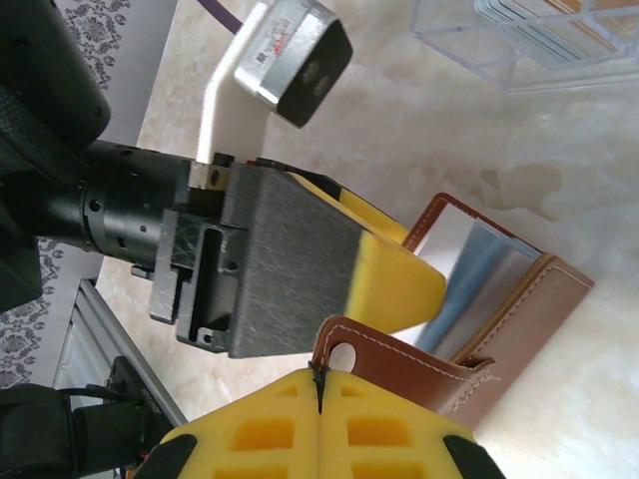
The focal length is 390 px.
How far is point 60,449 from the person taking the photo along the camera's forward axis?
325mm

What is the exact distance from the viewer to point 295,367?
0.283 meters

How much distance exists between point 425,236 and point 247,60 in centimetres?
10.8

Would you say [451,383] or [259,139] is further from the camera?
[259,139]

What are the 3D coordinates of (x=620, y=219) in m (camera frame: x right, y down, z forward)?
(0.129, -0.011, 0.167)

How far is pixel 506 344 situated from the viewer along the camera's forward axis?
15.4 centimetres

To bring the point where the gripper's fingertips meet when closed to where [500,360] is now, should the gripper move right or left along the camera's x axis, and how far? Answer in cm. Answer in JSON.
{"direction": "right", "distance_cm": 7.2}

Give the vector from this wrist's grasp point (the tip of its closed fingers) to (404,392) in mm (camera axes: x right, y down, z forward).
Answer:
(23, 5, 13)

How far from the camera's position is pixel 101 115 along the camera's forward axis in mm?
164

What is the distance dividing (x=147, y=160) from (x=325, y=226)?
0.341 ft

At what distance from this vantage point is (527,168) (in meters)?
0.196

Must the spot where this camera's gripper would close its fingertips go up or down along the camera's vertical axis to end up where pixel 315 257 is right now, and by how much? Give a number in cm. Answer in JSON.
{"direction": "up", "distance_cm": 3.1}

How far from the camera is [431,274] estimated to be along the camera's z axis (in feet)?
0.409

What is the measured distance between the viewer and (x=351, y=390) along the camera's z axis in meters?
0.080

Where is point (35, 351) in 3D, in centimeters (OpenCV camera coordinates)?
(-44.7, 17.0, 61.1)

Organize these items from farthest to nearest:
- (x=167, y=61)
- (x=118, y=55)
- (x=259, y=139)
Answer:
(x=118, y=55)
(x=167, y=61)
(x=259, y=139)

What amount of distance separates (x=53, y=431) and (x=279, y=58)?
36.0cm

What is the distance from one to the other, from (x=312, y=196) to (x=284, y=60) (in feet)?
0.230

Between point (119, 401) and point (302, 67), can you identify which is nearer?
point (302, 67)

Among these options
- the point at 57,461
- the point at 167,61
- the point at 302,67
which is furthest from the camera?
the point at 167,61

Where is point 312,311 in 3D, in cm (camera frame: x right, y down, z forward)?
(-0.2, 2.0, 11.5)

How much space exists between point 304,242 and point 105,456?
0.369 metres

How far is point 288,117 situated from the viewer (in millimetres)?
170

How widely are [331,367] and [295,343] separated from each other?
0.024 metres

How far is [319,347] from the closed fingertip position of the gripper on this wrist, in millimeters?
11

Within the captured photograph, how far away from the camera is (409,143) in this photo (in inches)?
9.64

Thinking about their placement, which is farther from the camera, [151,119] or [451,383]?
[151,119]
